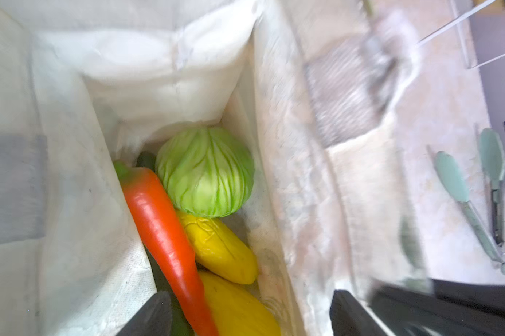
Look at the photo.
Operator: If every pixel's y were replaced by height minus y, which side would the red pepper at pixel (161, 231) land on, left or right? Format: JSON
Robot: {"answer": "left"}
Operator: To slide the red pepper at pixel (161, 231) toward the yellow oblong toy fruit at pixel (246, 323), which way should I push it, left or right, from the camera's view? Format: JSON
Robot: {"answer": "right"}
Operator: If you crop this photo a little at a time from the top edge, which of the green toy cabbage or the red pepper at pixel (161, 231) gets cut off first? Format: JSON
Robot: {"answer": "the green toy cabbage"}
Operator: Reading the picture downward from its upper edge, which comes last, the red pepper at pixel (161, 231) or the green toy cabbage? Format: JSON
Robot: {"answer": "the red pepper"}
